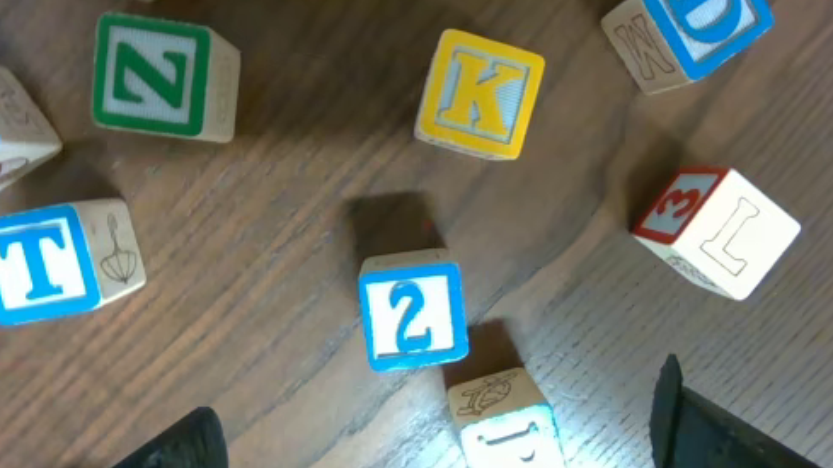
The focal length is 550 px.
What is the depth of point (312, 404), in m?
0.196
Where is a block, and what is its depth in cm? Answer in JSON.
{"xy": [481, 89], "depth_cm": 15.4}
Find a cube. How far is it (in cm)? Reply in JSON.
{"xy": [694, 19], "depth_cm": 15.6}
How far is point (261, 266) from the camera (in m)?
0.188
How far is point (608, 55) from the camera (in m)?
0.187
